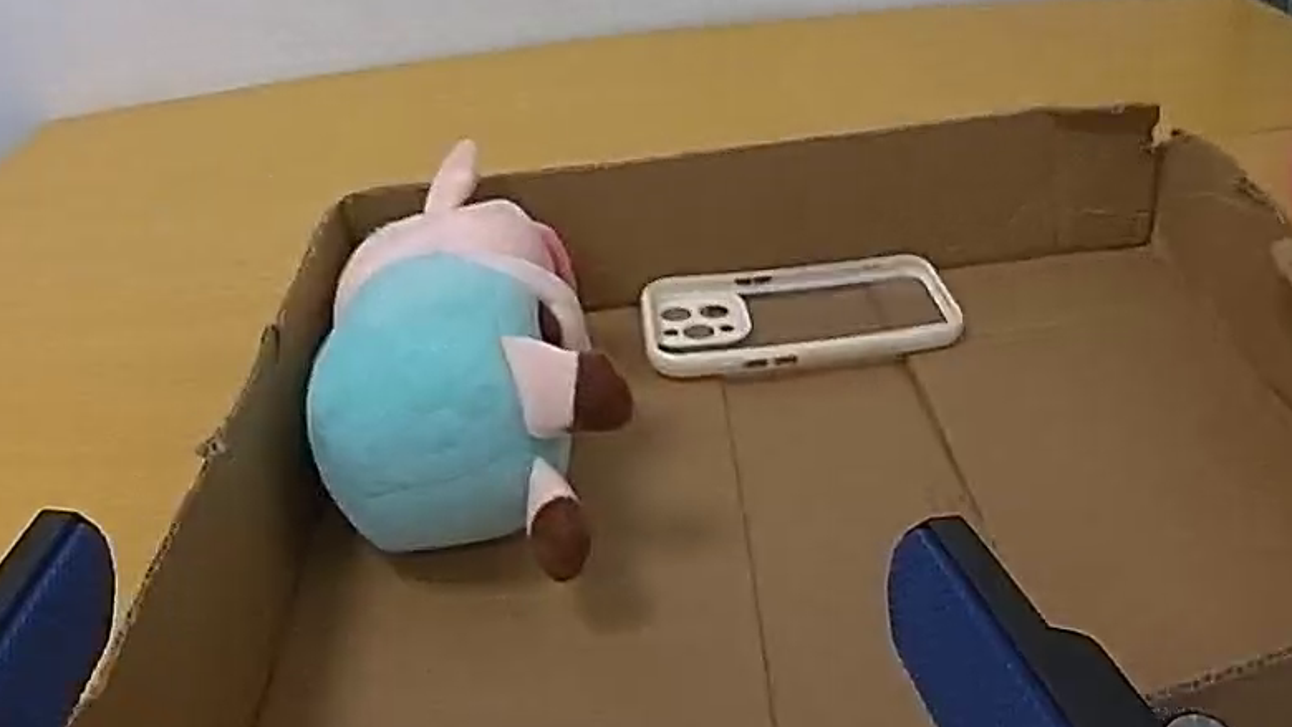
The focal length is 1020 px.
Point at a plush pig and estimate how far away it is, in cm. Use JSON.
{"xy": [454, 373], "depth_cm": 32.7}
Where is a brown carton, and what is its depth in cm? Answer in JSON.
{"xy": [1219, 469], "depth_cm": 32.3}
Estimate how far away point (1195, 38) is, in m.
0.79
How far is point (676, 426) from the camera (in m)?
0.42
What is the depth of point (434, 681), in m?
0.31
